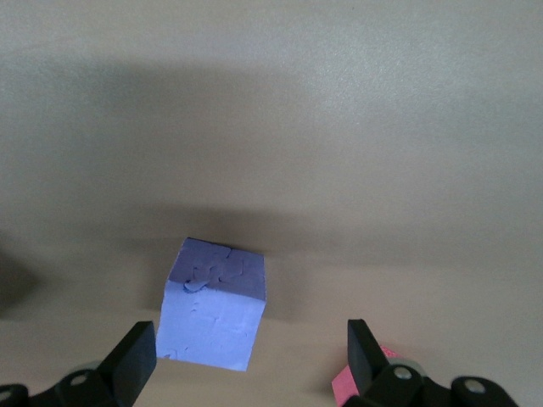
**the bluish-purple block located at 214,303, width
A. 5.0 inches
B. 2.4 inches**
B. 2.4 inches

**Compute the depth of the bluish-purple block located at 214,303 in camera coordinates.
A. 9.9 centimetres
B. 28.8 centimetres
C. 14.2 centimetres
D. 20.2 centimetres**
D. 20.2 centimetres

